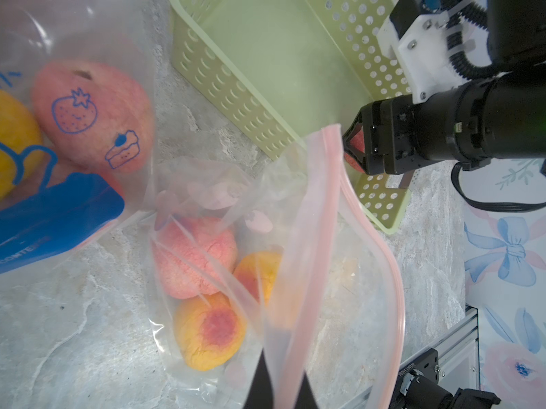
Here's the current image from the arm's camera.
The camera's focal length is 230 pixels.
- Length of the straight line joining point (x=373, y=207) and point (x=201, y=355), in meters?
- 0.251 m
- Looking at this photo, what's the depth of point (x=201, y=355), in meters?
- 0.183 m
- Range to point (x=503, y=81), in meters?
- 0.152 m
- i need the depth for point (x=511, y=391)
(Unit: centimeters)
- 50.1 cm
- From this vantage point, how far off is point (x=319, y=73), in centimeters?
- 30.9 cm
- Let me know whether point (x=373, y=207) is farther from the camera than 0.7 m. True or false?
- False
